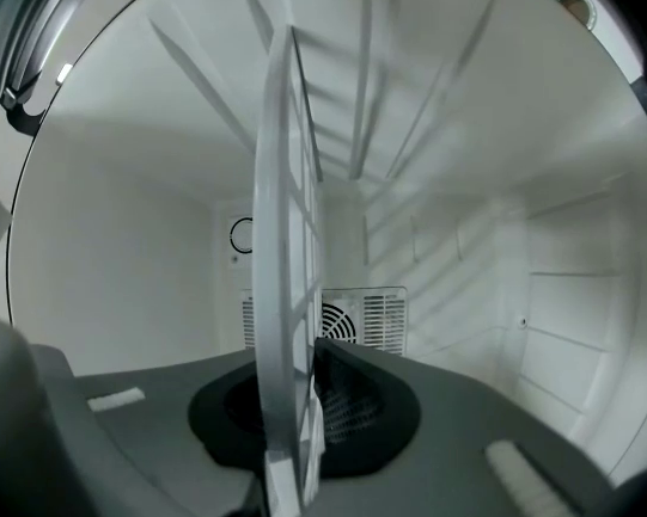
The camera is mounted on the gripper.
The real-world distance between the point at (440, 176) and the fan grille at (351, 318) is approximately 19 cm.
The depth of the point at (331, 330) is 19 cm.
Between the point at (335, 98) and the fan grille at (351, 318), the one lying at greater depth is the fan grille at (351, 318).
From the viewpoint, the point at (238, 342) is farther than the point at (150, 319) by approximately 9 cm.
As the crow flies, the point at (150, 319) to the point at (189, 196) is 13 cm.
Seen from the camera, the point at (440, 176) lies at a depth of 17 cm.
The point at (401, 204) has a depth from the camera of 20 cm.
Measured from the camera, the point at (189, 196) is 16 cm away.
